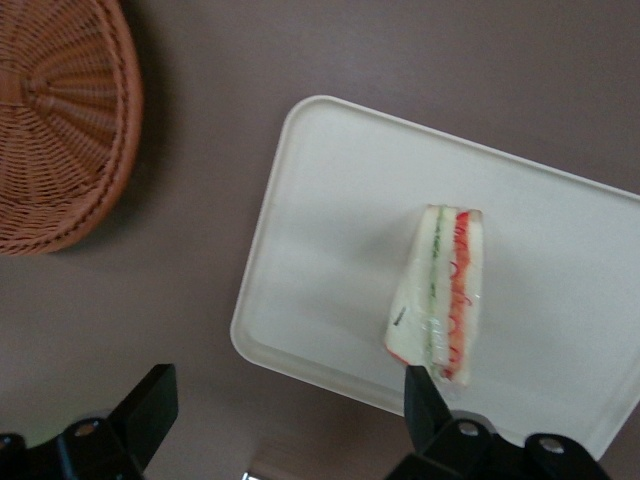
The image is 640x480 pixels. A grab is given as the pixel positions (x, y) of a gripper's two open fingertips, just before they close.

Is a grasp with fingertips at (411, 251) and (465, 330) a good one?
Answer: No

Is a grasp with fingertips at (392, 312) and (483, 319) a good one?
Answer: Yes

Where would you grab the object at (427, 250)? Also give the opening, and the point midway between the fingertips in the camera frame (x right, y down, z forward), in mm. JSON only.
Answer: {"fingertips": [[390, 306], [486, 313]], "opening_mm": 85, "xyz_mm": [104, 59, 352]}

